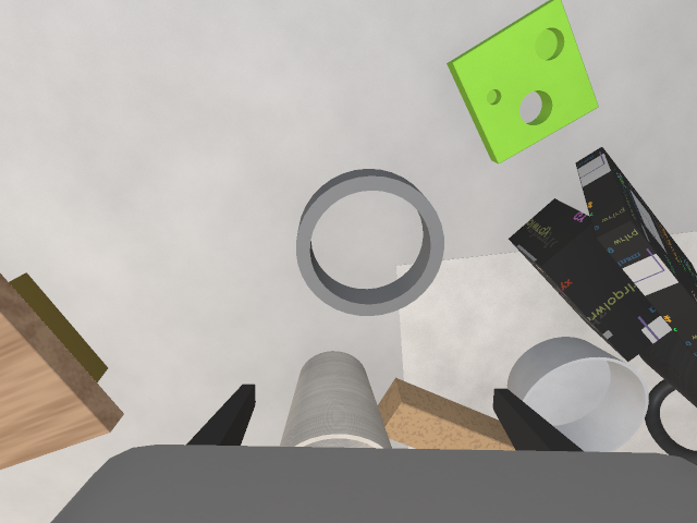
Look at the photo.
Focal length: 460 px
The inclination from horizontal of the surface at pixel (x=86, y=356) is 90 deg.
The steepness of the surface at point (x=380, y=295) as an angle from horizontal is 90 deg.
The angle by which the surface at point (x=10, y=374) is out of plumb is 79 deg.
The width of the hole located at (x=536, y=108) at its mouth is 20 mm.
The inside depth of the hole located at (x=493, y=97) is 8 mm.
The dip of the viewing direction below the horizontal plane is 68 deg.
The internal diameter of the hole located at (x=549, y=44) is 17 mm.
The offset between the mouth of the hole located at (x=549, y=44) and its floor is 8 mm.
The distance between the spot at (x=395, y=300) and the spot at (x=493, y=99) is 137 mm.
